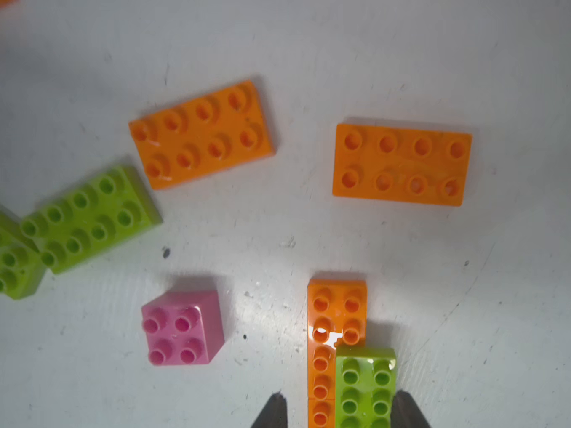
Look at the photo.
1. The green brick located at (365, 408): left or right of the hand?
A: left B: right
B: right
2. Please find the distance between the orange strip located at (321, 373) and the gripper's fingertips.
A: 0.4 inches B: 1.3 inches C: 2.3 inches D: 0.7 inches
C: 2.3 inches
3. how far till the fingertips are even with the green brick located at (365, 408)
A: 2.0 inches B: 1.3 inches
B: 1.3 inches
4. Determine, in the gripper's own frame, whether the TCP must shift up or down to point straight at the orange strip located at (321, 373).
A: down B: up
A: down
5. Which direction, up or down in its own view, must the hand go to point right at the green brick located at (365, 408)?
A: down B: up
A: down
